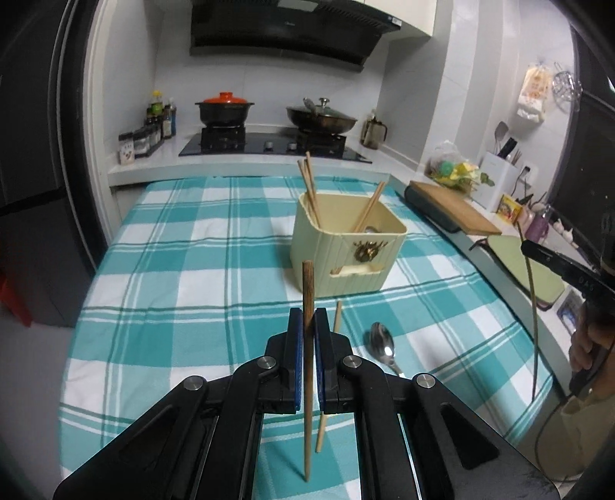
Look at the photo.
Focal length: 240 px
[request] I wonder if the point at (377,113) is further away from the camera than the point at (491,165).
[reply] Yep
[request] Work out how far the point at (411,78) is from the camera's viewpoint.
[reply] 864 millimetres
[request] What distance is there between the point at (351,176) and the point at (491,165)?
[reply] 652 millimetres
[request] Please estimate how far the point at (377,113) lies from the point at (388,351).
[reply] 1367 millimetres
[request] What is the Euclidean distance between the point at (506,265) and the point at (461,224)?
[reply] 179 millimetres
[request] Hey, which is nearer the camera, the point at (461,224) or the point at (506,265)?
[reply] The point at (506,265)
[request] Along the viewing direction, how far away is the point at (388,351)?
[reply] 296 millimetres
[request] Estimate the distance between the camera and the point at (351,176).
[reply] 818 millimetres
